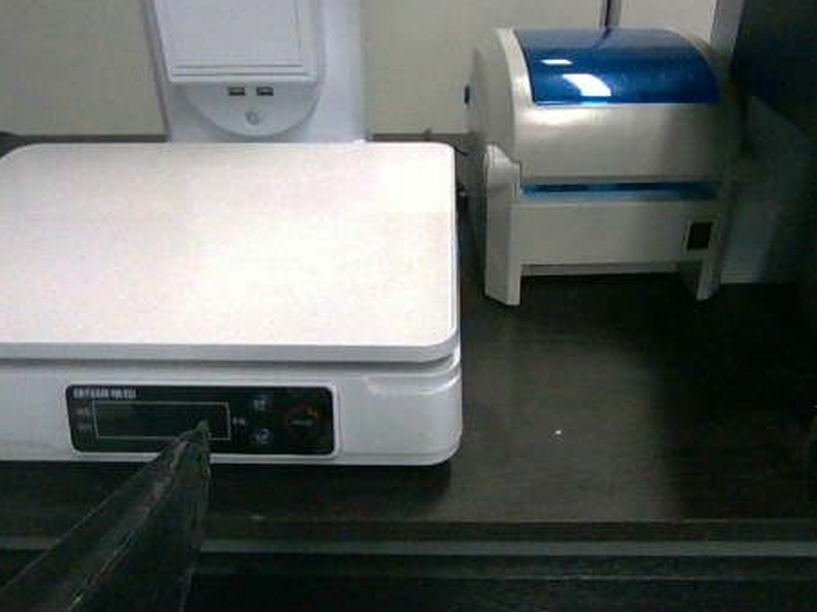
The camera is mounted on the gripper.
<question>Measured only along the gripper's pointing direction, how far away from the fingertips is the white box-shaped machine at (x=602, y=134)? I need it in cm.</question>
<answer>approximately 39 cm</answer>
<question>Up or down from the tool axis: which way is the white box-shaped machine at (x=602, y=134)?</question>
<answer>down</answer>
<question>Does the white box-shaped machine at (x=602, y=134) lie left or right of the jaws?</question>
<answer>right</answer>
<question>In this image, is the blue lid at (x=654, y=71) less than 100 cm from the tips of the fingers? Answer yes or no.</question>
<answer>yes</answer>
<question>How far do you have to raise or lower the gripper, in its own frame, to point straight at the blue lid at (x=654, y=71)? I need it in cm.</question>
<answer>5 cm down</answer>
